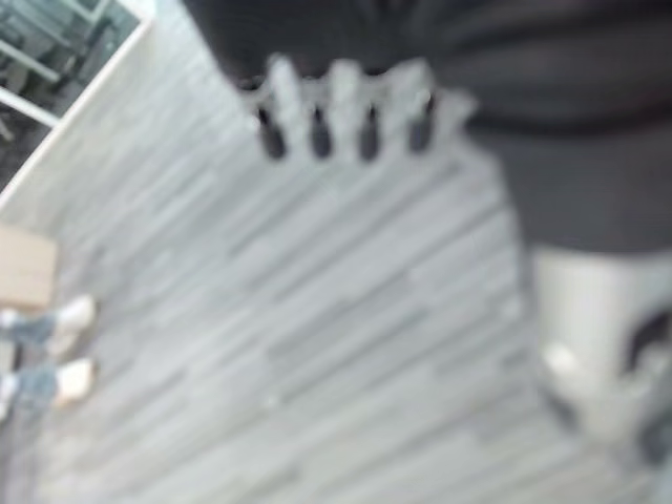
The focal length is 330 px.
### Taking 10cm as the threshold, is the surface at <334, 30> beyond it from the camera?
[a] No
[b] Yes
a

